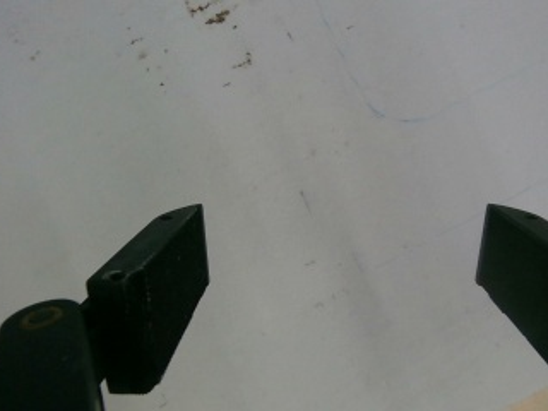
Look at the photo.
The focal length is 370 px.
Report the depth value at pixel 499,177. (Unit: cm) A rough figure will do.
Maybe 23 centimetres.

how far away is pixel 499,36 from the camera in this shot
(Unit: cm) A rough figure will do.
Roughly 23 centimetres.

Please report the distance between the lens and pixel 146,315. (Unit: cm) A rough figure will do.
Pixel 146,315 sits about 7 centimetres away.

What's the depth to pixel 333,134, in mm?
The depth is 237 millimetres.

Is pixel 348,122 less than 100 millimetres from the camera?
No.

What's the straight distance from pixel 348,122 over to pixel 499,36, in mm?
About 116 millimetres.

